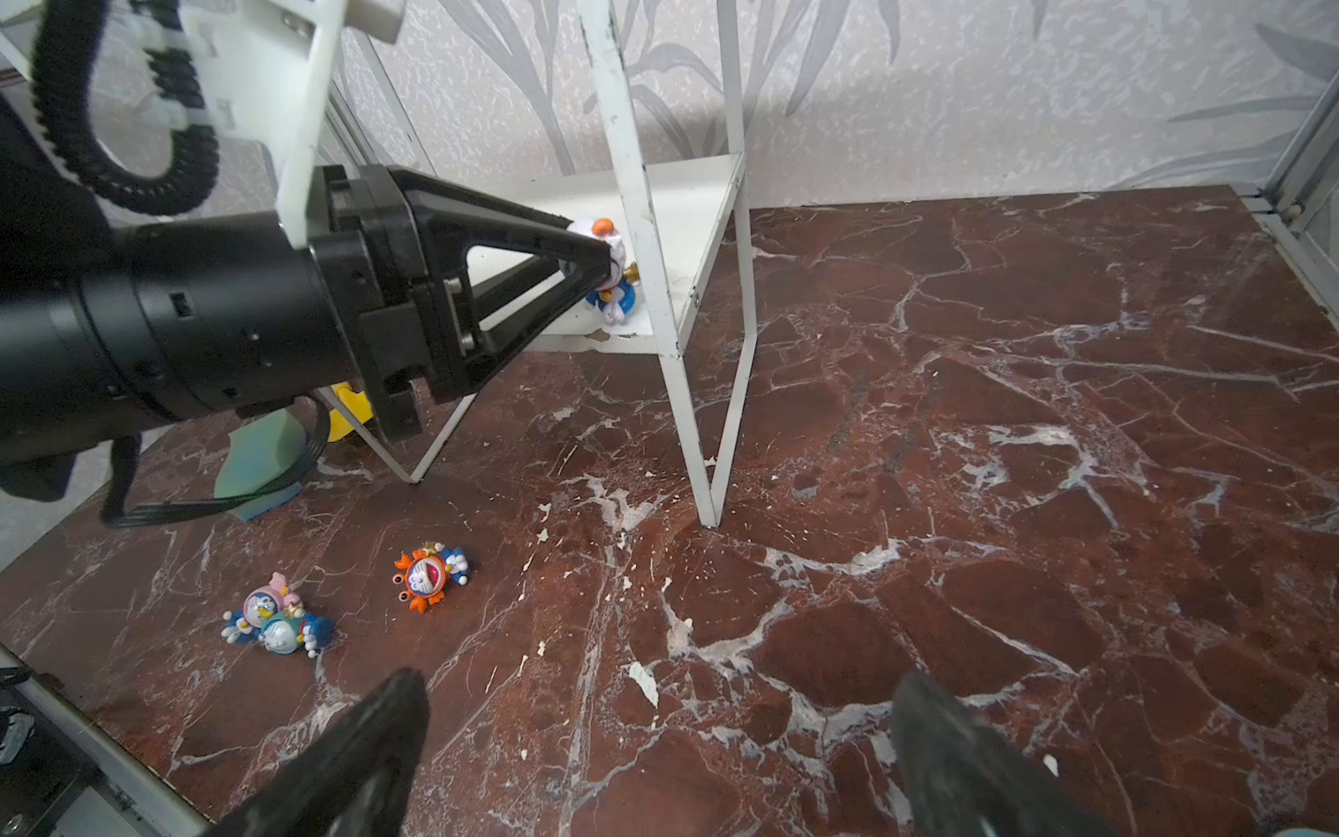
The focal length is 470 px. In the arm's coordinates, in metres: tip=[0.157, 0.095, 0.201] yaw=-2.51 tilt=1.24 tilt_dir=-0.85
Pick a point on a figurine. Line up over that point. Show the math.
Figurine: at (429, 568)
Where the gripper would land: (746, 817)
Gap right in the picture ≈ -0.208 m
Gap up in the picture ≈ 0.141 m
Picture right, in the arm's axes = (cos(yaw), sin(yaw)) = (cos(-2.51), sin(-2.51)) = (-0.807, -0.590)
Picture up, in the arm's axes = (-sin(yaw), cos(yaw)) = (0.590, -0.807)
Move = gap right · picture right + gap up · picture up = -0.208 · (-0.807, -0.590) + 0.141 · (0.590, -0.807) = (0.251, 0.009) m
Target = tip + move = (0.157, 0.095) + (0.251, 0.009) = (0.408, 0.104) m
Length of the move = √(0.251² + 0.009²) = 0.251 m
Lined up to begin with (within 0.02 m)? 0.251 ≥ 0.02, so no
